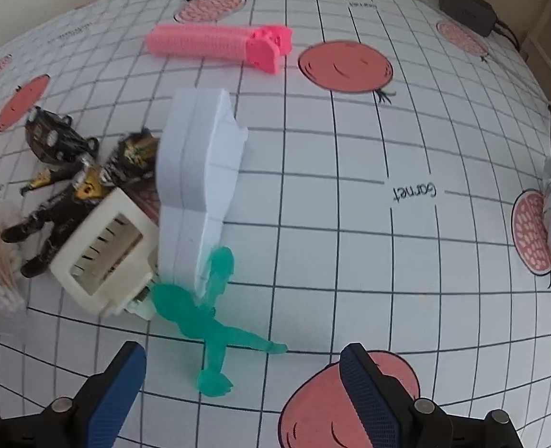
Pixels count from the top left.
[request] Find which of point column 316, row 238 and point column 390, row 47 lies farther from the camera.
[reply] point column 390, row 47
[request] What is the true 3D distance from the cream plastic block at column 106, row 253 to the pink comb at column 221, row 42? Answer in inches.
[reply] 5.9 inches
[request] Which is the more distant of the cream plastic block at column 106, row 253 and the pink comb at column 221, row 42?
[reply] the pink comb
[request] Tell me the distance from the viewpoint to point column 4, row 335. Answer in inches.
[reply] 4.6 inches
